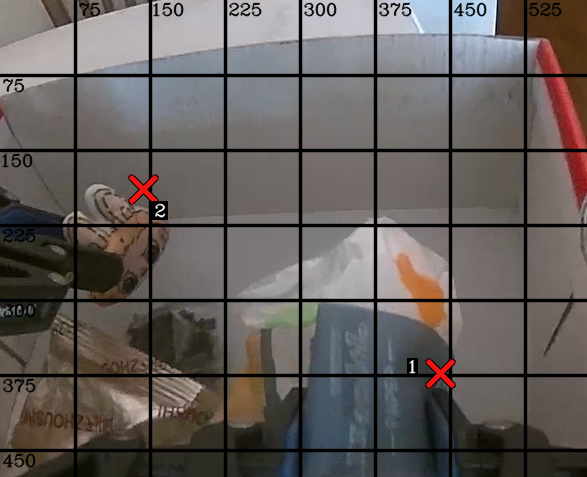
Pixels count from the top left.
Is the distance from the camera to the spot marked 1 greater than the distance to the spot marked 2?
Nope.
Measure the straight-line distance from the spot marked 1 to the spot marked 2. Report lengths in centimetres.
22.5
